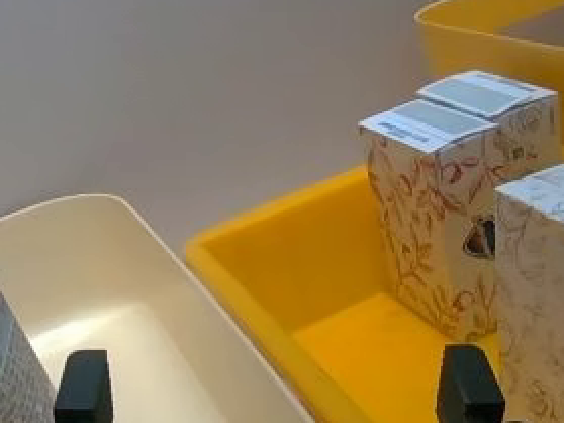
In camera coordinates, the point at (x=211, y=193) has a depth of 0.508 meters.
The estimated depth of the point at (x=387, y=27) from the camera is 0.523 meters.
The point at (x=75, y=310) appears at a camera distance of 0.466 meters.
How much farther the point at (x=474, y=314) is than the point at (x=526, y=201) from the camera: 0.100 meters.
The point at (x=324, y=94) is at a depth of 0.519 meters.
